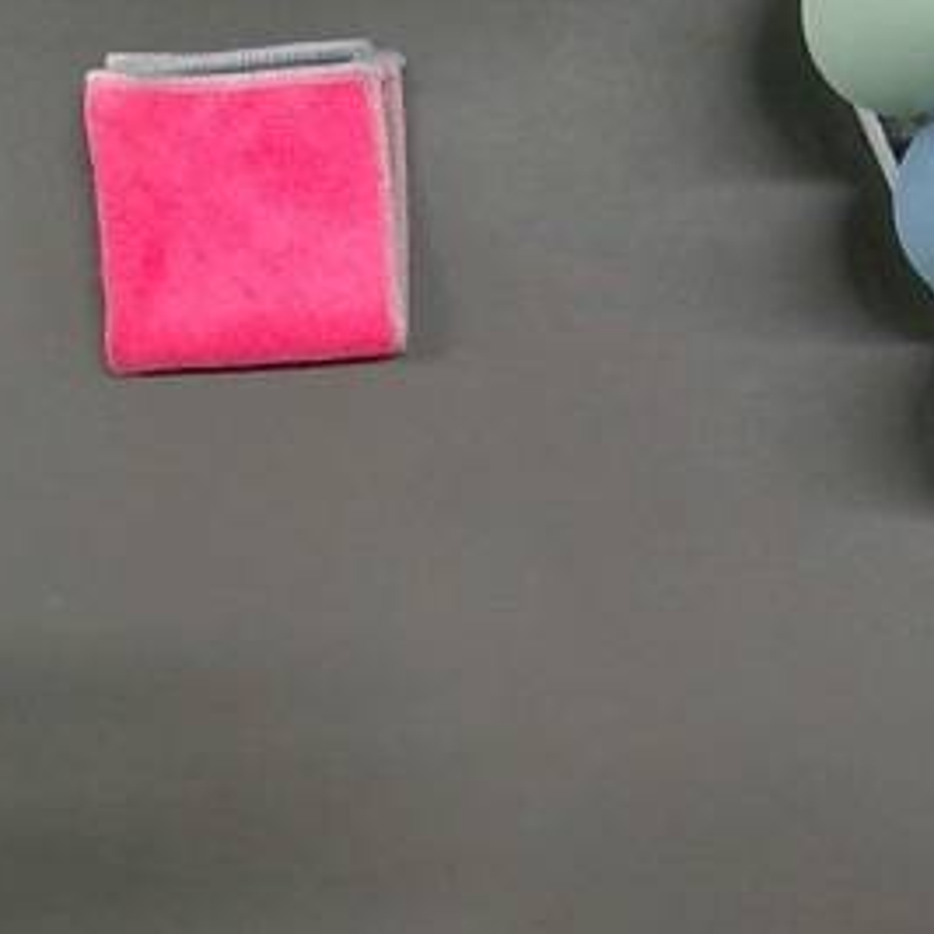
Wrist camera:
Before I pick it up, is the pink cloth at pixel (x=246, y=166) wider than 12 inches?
no
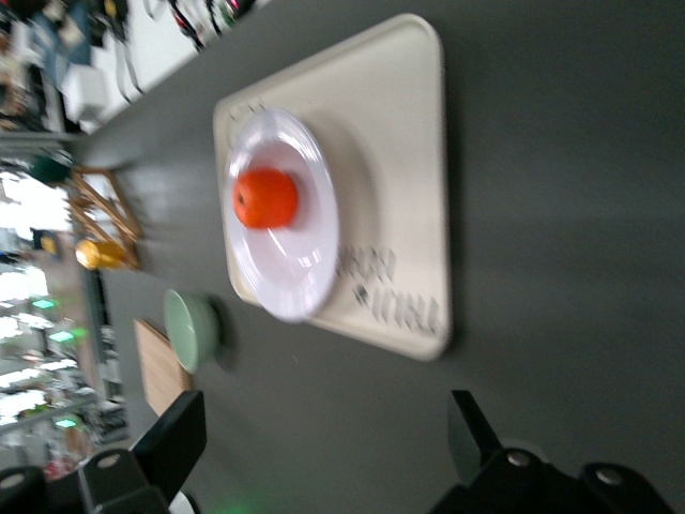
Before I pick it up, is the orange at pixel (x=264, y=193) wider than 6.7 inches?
no
